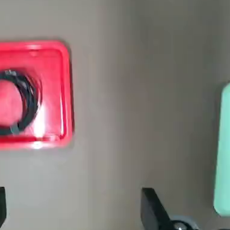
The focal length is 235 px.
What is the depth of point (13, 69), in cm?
61.0
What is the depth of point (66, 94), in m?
0.599
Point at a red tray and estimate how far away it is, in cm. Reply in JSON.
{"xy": [62, 97], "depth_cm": 61.9}
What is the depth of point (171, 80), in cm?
62.3
